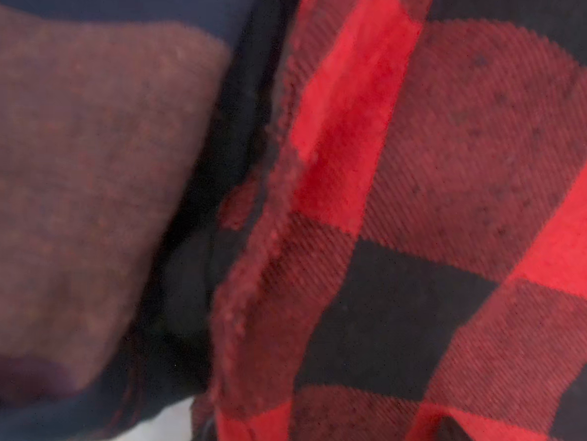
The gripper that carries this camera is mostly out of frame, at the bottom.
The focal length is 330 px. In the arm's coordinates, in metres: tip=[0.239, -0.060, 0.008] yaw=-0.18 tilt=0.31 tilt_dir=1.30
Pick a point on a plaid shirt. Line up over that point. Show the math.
Plaid shirt: at (562, 132)
Spot straight below the gripper: (326, 439)
Error right in the image ≈ 0.045 m
Error up in the image ≈ 0.075 m
Image right, in the arm's axes = (cos(yaw), sin(yaw)) = (cos(-0.18), sin(-0.18)) = (0.984, -0.179)
Image up, in the arm's axes = (-sin(yaw), cos(yaw)) = (0.179, 0.984)
Move = error right * image right + error up * image up = 0.045 * (0.984, -0.179) + 0.075 * (0.179, 0.984) = (0.058, 0.066) m
Goal = tip + move = (0.239, -0.060) + (0.058, 0.066) = (0.297, 0.006) m
Distance to move = sqrt(0.058^2 + 0.066^2) = 0.088 m
Lined up to begin with (within 0.02 m)? 0.088 >= 0.02, so no
